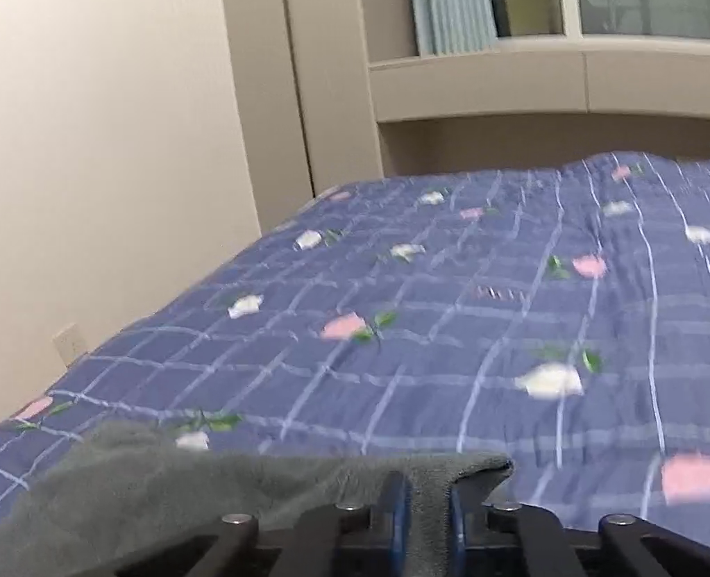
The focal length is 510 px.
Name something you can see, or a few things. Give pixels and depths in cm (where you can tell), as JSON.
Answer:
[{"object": "quilt", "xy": [631, 330], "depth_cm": 41.8}, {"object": "pants", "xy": [180, 477]}]

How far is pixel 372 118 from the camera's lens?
1.735m

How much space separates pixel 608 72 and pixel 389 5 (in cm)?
88.2

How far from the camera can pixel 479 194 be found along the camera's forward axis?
98.7 cm

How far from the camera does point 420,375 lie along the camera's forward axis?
42.6cm

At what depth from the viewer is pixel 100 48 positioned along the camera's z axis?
132.0 centimetres

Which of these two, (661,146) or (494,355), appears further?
(661,146)

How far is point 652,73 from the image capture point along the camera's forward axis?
1.299 m

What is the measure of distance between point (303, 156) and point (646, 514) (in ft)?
5.967

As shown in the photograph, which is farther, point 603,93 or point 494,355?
point 603,93

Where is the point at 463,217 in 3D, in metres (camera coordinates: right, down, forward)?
(0.176, -0.119, 0.846)

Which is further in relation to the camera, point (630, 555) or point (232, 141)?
point (232, 141)

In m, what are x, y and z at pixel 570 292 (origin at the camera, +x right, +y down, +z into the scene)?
(0.231, 0.001, 0.527)

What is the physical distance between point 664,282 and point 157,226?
1496 mm

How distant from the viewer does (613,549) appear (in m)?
0.070

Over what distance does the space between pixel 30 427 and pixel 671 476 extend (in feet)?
1.839

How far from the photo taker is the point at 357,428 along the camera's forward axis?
377 mm

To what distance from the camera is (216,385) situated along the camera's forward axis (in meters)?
0.468
